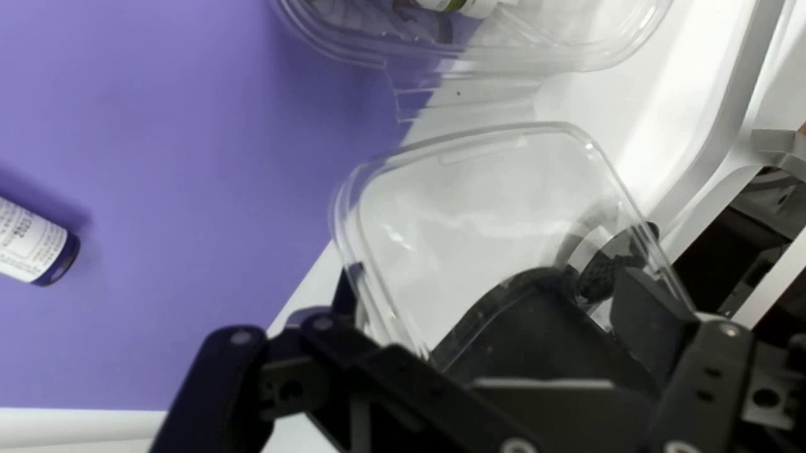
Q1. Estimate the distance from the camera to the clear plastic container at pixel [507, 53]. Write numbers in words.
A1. Two hundred fifty-seven millimetres.

